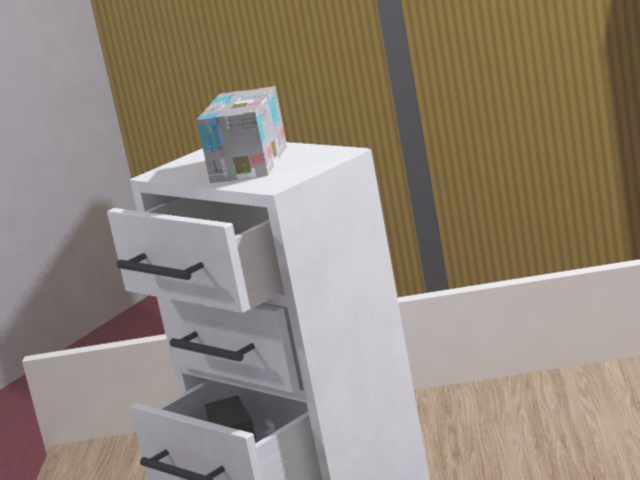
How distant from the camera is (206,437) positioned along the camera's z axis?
5.954 feet

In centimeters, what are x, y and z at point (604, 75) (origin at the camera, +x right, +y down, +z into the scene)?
(80.8, -46.7, 437.3)

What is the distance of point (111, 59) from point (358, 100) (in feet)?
3.256

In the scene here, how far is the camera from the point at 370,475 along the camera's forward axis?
1.887m

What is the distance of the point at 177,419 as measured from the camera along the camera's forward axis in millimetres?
1845

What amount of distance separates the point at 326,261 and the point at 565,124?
281.5cm

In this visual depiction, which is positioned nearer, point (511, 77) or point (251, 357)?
point (251, 357)

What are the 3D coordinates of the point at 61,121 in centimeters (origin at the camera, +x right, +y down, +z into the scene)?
(-87.1, -39.9, 518.9)

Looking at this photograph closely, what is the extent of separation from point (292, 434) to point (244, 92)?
420 mm

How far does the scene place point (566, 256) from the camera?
465.7cm

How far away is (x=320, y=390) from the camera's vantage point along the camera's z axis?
1809 millimetres

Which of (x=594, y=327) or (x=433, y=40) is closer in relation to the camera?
(x=594, y=327)

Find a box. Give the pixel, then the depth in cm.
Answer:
(242, 134), 179.2 cm

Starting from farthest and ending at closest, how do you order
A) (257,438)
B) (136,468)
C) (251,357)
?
(136,468)
(257,438)
(251,357)

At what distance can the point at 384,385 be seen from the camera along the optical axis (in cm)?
189.0

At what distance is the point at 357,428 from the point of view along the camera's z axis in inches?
73.30

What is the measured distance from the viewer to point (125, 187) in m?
5.470

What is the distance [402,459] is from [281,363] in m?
0.233
